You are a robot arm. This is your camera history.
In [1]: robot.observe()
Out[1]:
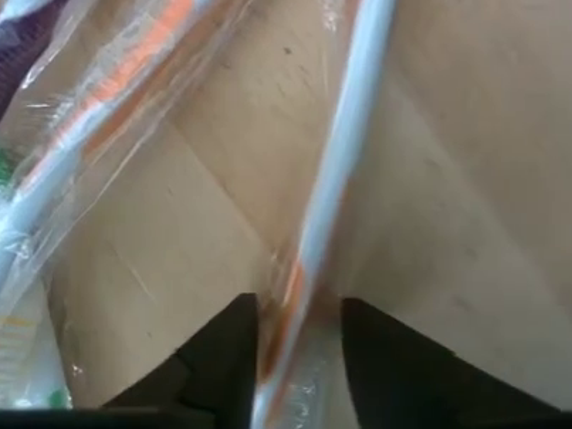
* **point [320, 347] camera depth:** 10.6 cm.
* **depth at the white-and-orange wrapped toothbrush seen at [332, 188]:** 10.1 cm.
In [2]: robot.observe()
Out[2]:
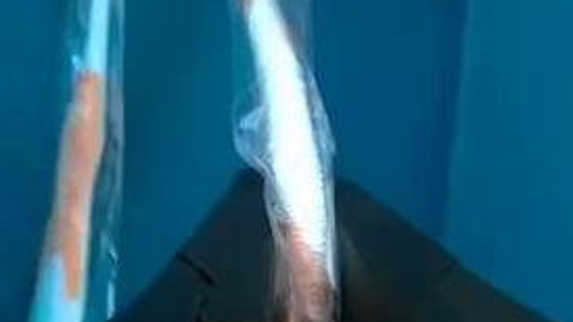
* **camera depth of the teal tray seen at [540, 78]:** 20.6 cm.
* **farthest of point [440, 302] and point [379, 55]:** Point [379, 55].
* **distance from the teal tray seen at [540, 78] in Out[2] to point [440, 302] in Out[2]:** 15.5 cm.
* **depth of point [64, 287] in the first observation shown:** 10.0 cm.
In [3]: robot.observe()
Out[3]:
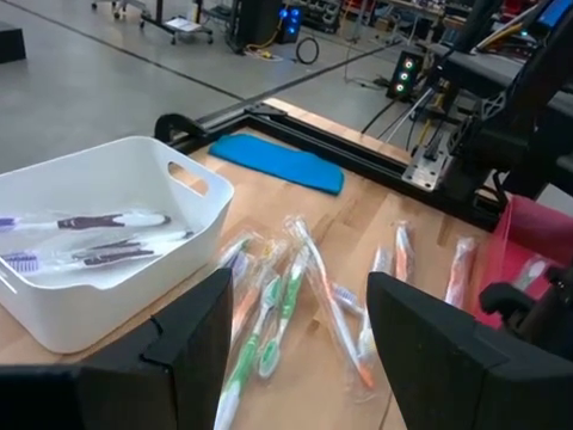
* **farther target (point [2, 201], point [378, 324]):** Point [2, 201].
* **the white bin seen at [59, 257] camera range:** 32.0 cm.
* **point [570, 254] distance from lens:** 53.9 cm.
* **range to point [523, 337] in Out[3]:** 26.3 cm.
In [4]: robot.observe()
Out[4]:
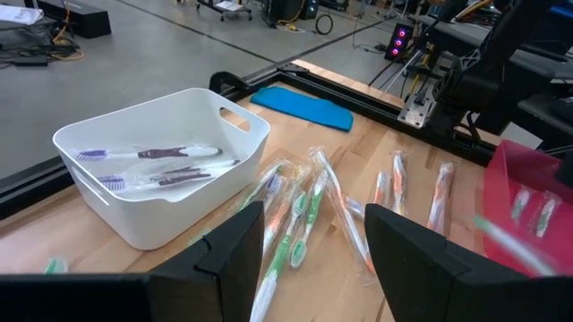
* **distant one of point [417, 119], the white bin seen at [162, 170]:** Point [417, 119].
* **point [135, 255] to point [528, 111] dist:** 86.1 cm.
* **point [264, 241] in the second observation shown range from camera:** 8.2 cm.
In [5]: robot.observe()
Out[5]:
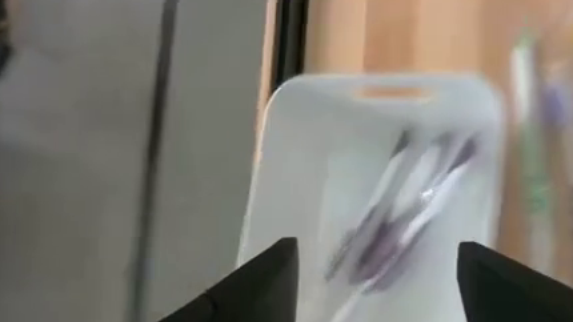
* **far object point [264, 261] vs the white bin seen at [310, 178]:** The white bin seen at [310, 178].
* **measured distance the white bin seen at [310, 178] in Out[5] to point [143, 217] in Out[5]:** 146.7 cm.
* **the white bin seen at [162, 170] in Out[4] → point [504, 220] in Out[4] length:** 42.3 cm.
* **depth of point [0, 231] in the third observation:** 28.0 cm.
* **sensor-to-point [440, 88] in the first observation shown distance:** 10.2 cm.
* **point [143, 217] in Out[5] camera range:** 164.0 cm.
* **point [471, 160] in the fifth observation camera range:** 26.2 cm.
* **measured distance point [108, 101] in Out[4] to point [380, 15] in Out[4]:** 483.1 cm.
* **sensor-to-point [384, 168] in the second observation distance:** 22.4 cm.
